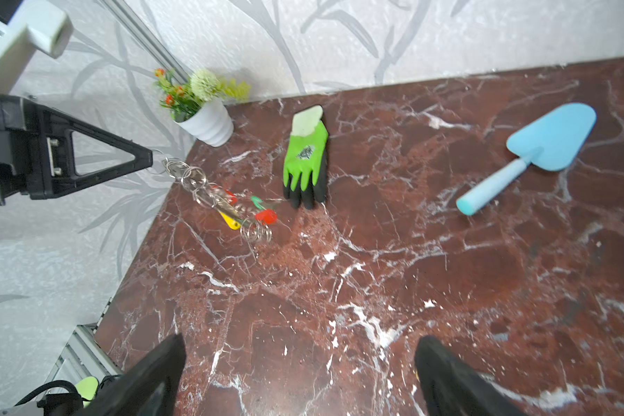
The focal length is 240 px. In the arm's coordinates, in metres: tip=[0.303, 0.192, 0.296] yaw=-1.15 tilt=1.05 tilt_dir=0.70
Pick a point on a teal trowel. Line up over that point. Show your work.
Teal trowel: at (546, 144)
Going straight down, the gripper lands at: (386, 351)
Error right in the image ≈ 0.257 m
Error up in the image ≈ 0.229 m
Image right, in the arm's axes = (cos(yaw), sin(yaw)) = (cos(-1.15), sin(-1.15)) = (0.408, -0.913)
Image up, in the arm's axes = (-sin(yaw), cos(yaw)) = (0.913, 0.408)
Move = error right * image right + error up * image up = 0.257 * (0.408, -0.913) + 0.229 * (0.913, 0.408) = (0.314, -0.141) m
Target = tip + move = (0.303, 0.192) + (0.314, -0.141) = (0.617, 0.051) m
Length of the move = sqrt(0.314^2 + (-0.141)^2) = 0.344 m
Already lined up (within 0.02 m)? 0.344 >= 0.02, so no
